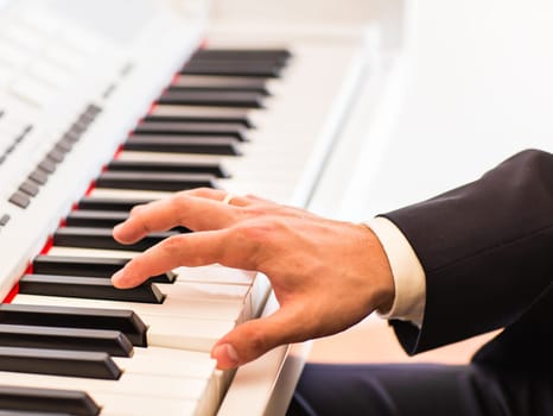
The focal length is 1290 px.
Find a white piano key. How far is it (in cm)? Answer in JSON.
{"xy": [147, 308], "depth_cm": 79.3}
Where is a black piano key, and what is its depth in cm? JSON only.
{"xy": [88, 289], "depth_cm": 80.6}
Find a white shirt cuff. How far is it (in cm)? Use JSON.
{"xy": [401, 273], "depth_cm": 78.4}
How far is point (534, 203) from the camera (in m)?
0.81
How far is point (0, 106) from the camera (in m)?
0.91
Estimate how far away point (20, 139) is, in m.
0.91
